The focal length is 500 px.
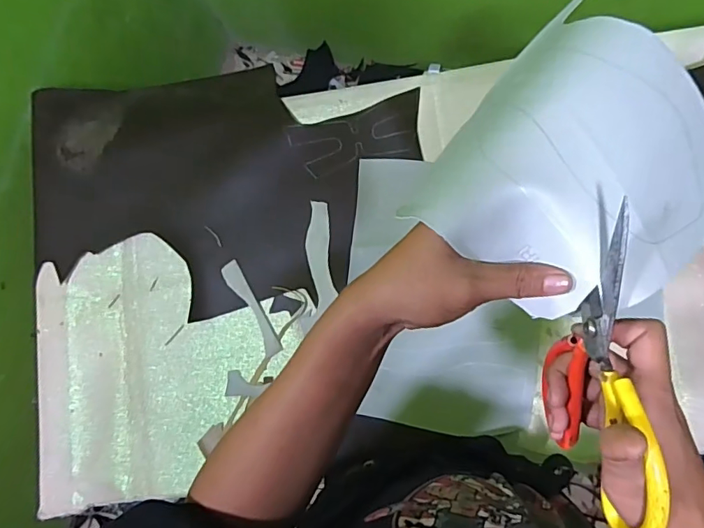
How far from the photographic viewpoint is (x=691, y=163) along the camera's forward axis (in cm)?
32.6

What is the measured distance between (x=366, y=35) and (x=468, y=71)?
742 mm

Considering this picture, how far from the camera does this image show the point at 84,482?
782 millimetres

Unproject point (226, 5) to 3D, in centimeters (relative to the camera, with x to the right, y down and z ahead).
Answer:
(-35.5, -73.2, 145.8)

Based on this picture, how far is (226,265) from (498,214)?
1.800 ft

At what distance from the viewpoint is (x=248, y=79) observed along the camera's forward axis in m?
0.867

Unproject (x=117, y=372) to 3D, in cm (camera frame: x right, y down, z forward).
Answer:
(-36.9, 17.2, 79.8)

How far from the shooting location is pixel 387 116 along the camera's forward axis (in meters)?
0.789

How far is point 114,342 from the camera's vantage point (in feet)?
2.640

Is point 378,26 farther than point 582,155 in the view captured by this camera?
Yes

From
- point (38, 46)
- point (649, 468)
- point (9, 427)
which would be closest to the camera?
point (649, 468)

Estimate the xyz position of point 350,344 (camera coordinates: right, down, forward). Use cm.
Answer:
(-0.1, 5.6, 34.3)

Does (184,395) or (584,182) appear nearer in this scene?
(584,182)

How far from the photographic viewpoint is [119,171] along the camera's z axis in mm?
835

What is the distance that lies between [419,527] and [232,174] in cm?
61.1

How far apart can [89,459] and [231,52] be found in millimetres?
1254

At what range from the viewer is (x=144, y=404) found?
78.0 centimetres

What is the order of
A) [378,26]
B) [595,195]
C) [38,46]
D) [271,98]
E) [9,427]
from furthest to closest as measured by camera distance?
[378,26] → [9,427] → [38,46] → [271,98] → [595,195]

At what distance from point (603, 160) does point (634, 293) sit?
8.4 centimetres

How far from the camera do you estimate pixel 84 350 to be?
2.642 ft

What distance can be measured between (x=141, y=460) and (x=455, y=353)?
1.659 ft

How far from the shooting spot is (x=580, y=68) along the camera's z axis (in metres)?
0.321
